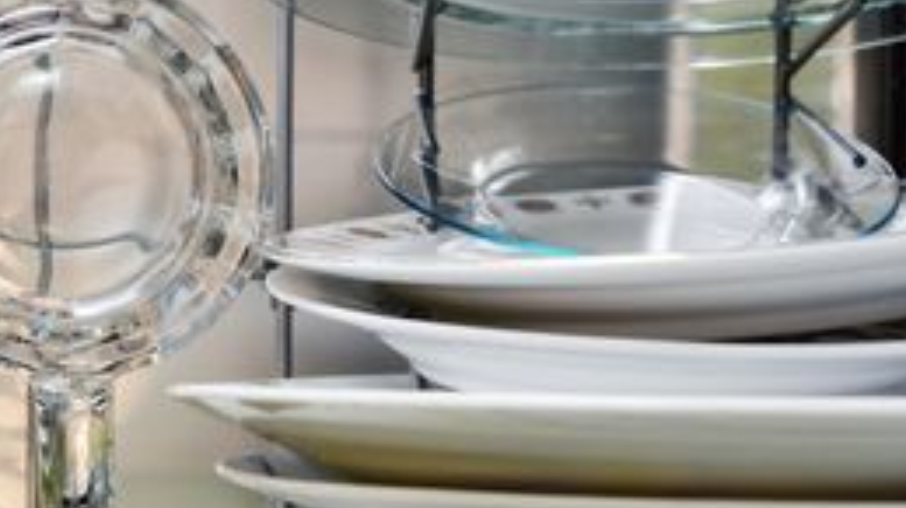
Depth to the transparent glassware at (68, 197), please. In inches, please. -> Roughly 21.0in from the viewpoint.
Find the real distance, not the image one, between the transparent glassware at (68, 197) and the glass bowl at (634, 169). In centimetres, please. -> Around 14.9cm.
